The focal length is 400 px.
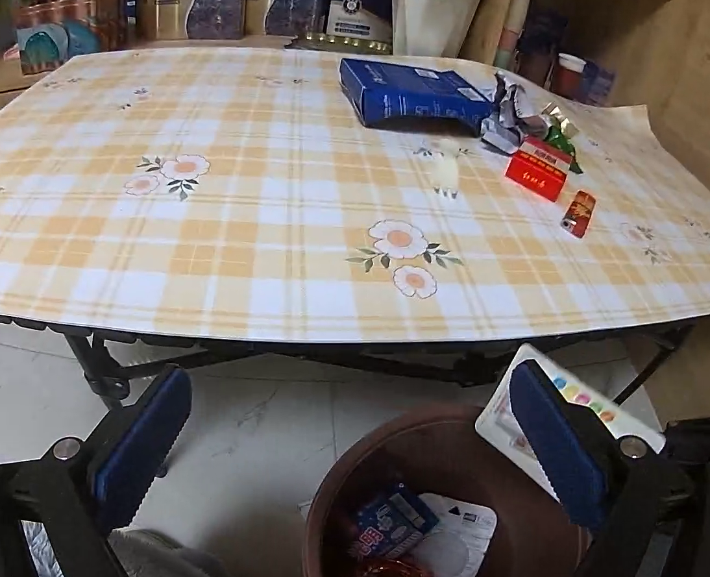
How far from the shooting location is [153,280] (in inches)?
7.95

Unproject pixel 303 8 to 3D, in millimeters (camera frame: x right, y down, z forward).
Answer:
(-110, -598, 699)

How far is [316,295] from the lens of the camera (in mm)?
217

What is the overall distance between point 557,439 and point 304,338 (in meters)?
0.136

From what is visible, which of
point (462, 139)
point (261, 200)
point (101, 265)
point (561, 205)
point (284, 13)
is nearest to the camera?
point (101, 265)

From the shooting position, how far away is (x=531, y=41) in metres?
0.831

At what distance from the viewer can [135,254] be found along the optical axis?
0.212 m

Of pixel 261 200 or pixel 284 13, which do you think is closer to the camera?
pixel 261 200

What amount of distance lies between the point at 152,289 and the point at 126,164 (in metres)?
0.145

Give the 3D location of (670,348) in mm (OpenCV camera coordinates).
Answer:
(517, 113, 501)

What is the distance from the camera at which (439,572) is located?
38.0 centimetres

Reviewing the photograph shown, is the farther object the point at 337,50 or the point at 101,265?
the point at 337,50

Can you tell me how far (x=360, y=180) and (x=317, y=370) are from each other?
51.3 centimetres

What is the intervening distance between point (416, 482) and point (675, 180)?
0.643 m

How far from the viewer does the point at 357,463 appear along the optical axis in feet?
1.016

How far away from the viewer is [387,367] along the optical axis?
366 millimetres

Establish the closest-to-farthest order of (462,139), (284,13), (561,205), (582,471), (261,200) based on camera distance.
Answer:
1. (582,471)
2. (261,200)
3. (561,205)
4. (462,139)
5. (284,13)

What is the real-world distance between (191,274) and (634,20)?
1.066m

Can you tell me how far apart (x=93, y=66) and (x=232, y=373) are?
582 millimetres

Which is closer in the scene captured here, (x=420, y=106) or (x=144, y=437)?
(x=144, y=437)

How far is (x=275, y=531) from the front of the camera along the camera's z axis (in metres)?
0.532

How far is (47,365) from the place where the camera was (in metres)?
0.612

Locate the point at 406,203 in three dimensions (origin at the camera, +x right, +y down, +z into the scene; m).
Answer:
(0.039, -0.063, 0.292)
